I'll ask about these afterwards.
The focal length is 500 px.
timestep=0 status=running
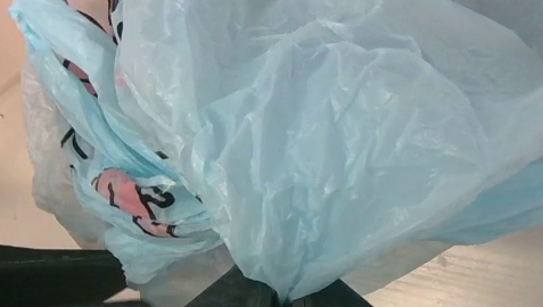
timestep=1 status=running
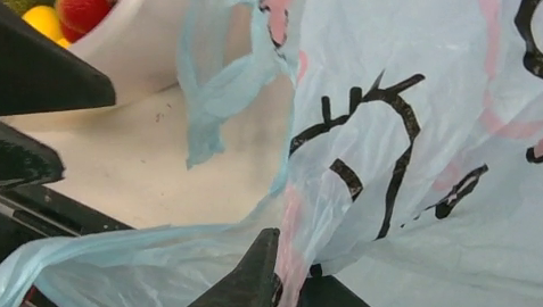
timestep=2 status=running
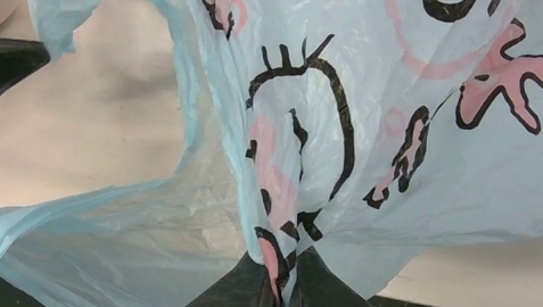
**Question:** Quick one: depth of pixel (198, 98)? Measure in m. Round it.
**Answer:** 0.36

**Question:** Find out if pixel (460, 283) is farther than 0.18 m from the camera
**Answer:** yes

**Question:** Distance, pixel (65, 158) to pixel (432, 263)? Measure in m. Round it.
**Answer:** 0.30

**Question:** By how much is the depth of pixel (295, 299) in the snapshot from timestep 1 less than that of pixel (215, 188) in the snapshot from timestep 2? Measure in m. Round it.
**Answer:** 0.27

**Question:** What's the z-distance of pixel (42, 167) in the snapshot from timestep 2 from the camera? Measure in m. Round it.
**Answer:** 0.42

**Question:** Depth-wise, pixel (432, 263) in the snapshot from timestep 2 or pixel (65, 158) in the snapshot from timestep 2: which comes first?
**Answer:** pixel (432, 263) in the snapshot from timestep 2

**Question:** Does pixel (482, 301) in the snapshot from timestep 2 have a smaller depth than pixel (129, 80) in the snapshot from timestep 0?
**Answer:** no

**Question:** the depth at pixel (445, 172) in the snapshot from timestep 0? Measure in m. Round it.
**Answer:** 0.11

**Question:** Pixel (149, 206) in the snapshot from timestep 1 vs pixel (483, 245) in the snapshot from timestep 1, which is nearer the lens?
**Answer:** pixel (483, 245) in the snapshot from timestep 1

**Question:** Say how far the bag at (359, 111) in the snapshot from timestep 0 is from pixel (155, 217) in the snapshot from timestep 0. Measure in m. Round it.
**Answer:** 0.07

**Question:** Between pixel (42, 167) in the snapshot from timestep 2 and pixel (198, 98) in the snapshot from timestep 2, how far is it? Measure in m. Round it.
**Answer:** 0.16

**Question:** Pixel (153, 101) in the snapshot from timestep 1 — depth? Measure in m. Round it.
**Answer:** 0.48

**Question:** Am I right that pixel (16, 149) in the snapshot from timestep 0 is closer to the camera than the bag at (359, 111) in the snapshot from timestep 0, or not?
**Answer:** no

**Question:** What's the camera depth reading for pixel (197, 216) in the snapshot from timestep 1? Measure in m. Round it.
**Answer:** 0.44

